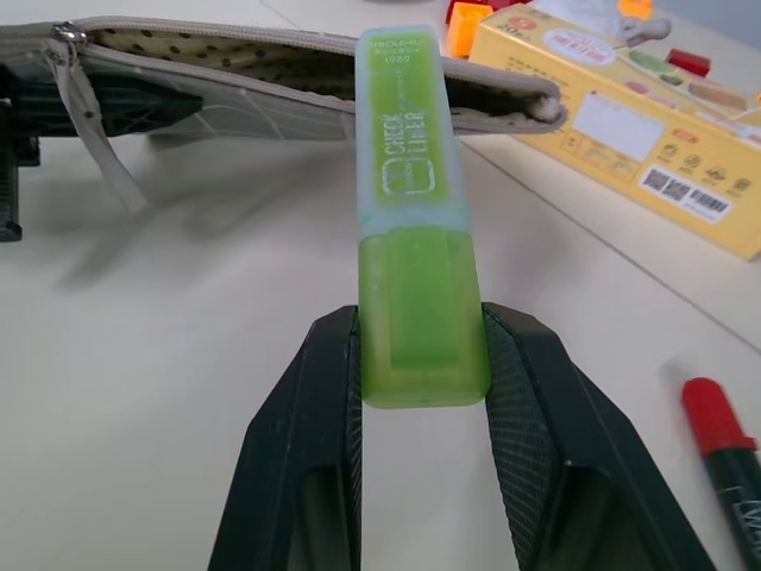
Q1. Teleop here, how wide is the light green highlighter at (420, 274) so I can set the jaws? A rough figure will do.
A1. 1 inch

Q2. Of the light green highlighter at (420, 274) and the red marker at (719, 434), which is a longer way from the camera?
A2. The red marker

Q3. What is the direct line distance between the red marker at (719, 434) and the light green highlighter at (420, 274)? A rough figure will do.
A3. 7 inches

